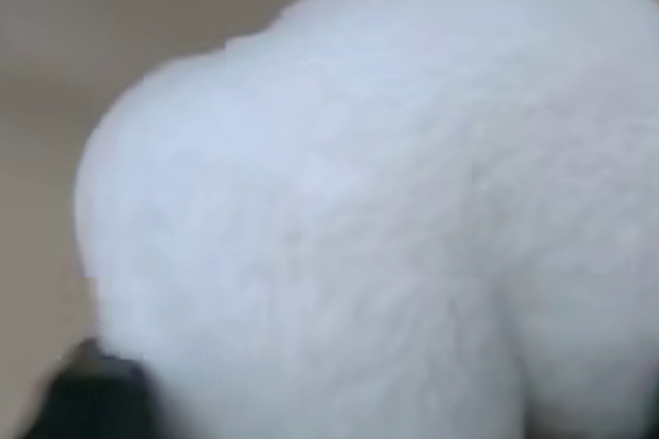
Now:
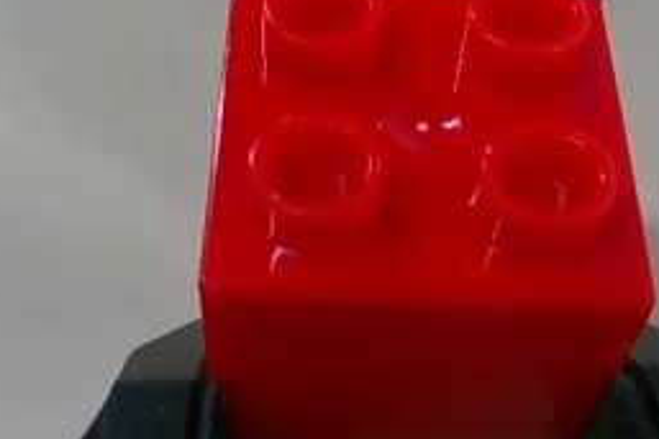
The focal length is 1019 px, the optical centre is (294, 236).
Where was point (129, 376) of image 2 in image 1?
on the gripper
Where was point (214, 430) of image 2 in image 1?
on the gripper
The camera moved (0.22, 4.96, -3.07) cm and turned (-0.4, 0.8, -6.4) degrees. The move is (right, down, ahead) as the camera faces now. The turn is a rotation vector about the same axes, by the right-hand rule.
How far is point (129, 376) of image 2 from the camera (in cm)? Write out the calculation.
Match in image 1: it moves with the camera, so can't triangulate
Estimated depth ~ 7.9 cm
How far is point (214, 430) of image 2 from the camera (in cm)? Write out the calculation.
Match in image 1: it moves with the camera, so can't triangulate
Estimated depth ~ 7.7 cm
